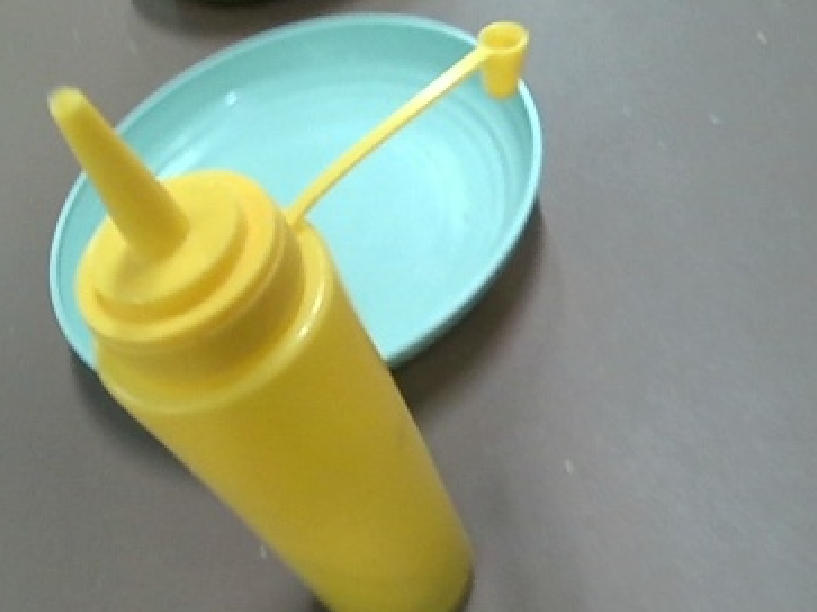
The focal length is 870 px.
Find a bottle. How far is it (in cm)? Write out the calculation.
Position in the image: (235, 349)
Edge pixels: (133, 418), (352, 307)
Size in pixels = √((352 − 133)² + (418 − 307)²) = 246 px
True size ≈ 4.2 cm
Depth = focal length × true size / size in pixels = 870 × 4.2 / 246 = 14.9 cm
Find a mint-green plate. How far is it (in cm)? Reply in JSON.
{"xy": [422, 226], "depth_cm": 33.1}
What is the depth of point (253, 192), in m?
0.145
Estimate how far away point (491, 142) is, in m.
0.338
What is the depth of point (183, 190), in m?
0.145
